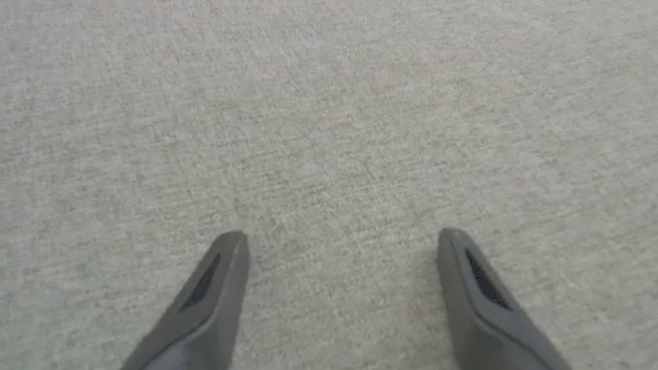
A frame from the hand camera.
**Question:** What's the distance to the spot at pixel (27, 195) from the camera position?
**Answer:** 4.3 inches

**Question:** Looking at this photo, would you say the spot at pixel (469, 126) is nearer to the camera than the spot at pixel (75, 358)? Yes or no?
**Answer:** No

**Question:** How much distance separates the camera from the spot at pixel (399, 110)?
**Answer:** 5.4 inches

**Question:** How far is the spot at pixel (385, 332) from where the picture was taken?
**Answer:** 3.5 inches

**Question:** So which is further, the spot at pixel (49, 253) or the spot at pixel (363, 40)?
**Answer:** The spot at pixel (363, 40)

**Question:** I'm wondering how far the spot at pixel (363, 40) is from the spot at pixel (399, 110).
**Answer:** 1.6 inches

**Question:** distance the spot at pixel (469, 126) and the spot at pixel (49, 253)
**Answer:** 4.2 inches

